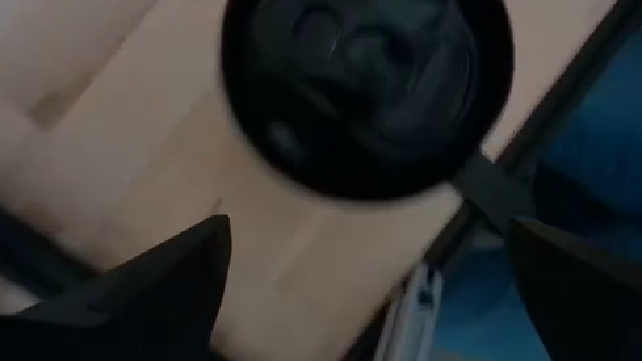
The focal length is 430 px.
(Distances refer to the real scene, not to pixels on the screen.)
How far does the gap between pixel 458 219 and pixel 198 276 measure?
198 mm

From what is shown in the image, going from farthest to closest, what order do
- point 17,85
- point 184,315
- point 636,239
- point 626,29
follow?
point 636,239 → point 626,29 → point 17,85 → point 184,315

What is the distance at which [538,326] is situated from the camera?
93mm

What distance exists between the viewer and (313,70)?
80mm

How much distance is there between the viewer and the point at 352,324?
25.5 centimetres

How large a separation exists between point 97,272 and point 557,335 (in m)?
0.223

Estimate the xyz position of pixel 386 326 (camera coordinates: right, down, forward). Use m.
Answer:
(0.036, 0.080, 0.236)

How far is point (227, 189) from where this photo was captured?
0.776 ft

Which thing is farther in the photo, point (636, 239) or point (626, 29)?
point (636, 239)

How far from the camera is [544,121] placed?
0.821 ft

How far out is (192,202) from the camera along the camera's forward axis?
235 millimetres

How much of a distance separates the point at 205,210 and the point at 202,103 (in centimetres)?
5.9

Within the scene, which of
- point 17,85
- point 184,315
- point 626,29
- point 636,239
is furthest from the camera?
point 636,239

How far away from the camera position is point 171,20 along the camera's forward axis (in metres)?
0.221

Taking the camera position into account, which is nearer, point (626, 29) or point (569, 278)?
point (569, 278)

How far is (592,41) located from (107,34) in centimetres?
27.7

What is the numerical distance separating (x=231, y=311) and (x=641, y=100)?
44.6cm

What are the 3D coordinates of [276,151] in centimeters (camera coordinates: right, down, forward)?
(-0.9, -0.6, 8.5)

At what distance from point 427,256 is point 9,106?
239 mm

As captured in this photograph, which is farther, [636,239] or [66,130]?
[636,239]

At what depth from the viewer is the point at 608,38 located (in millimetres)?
247

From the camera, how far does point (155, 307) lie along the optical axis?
7.0cm

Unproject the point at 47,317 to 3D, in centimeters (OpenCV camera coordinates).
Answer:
(-3.4, 1.7, 5.5)
